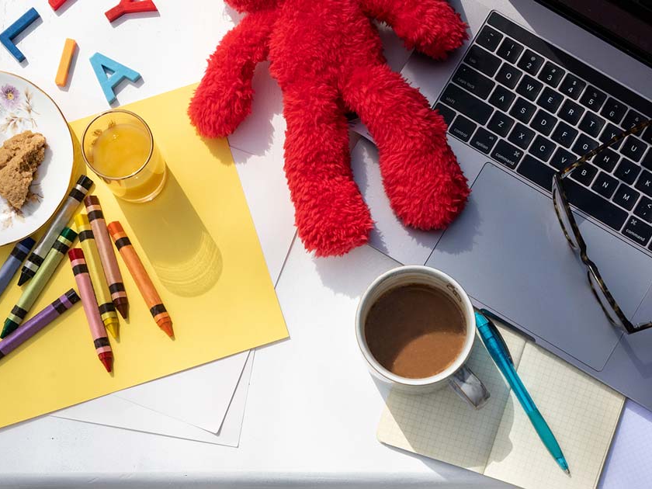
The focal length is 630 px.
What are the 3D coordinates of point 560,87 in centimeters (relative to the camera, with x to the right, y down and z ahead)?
(25, -17, 66)

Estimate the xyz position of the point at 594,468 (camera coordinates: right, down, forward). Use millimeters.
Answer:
(279, 233, 640)

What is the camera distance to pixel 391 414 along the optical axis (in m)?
0.66

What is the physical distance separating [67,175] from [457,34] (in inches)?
17.6

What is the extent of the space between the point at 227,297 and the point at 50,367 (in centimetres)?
20

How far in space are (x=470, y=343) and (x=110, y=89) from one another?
19.2 inches

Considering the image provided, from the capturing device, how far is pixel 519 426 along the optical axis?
2.13ft

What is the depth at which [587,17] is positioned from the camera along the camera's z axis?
649mm

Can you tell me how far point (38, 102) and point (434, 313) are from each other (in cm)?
49

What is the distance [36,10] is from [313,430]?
577 mm

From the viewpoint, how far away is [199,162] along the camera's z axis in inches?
27.9

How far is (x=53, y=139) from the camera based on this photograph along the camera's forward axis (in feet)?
2.34

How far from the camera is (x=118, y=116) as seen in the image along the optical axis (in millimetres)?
700

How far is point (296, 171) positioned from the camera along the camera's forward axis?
65 centimetres

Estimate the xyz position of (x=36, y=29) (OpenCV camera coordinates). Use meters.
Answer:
(-0.34, -0.25, 0.75)

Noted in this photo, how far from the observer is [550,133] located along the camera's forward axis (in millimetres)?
657

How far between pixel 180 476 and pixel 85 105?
429 mm

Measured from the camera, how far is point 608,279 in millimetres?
639
